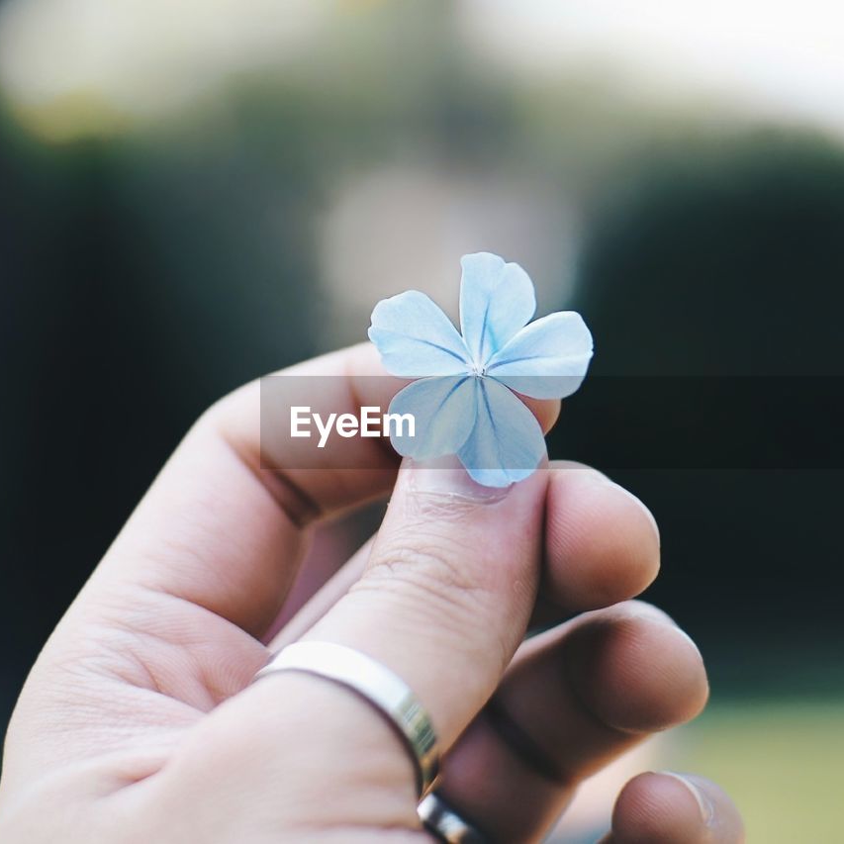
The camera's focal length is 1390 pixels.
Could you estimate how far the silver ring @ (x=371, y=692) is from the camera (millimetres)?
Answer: 152
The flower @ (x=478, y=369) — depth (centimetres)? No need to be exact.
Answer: 17
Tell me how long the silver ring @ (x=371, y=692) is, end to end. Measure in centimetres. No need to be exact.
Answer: 2
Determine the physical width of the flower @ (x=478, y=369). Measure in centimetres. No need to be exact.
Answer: 3
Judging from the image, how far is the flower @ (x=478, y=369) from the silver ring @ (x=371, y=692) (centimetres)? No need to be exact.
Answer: 4
